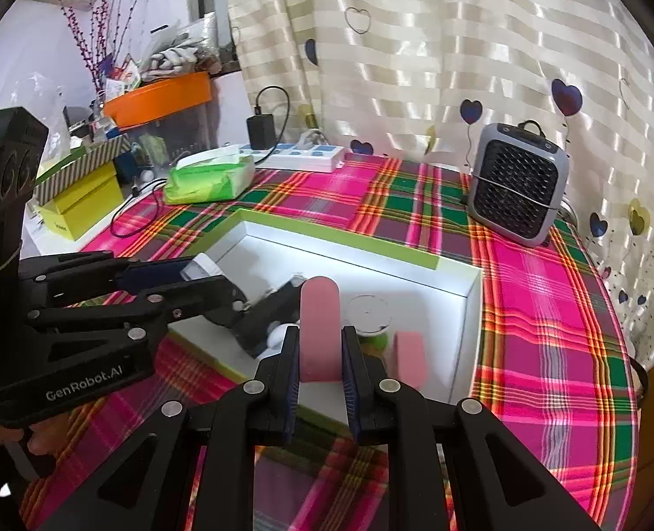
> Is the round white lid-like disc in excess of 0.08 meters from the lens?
yes
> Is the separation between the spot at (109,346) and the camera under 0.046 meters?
no
